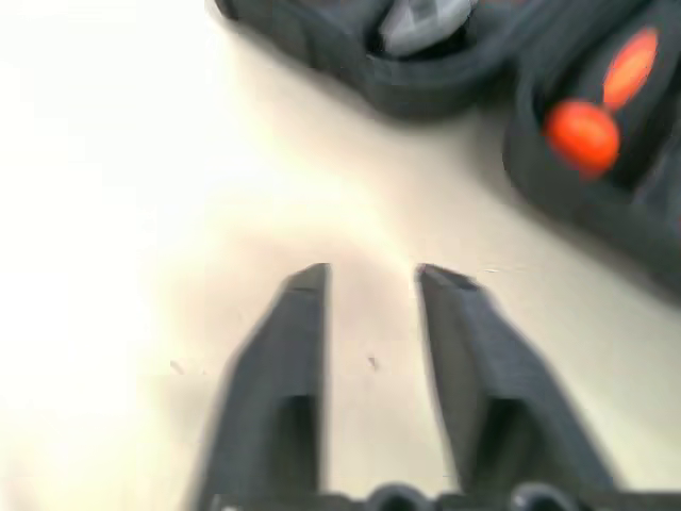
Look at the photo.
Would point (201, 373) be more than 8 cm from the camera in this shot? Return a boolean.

true

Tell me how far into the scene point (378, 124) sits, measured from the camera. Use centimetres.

15.6

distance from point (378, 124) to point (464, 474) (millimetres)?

122

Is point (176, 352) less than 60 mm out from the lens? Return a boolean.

false

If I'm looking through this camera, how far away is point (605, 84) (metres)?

0.126

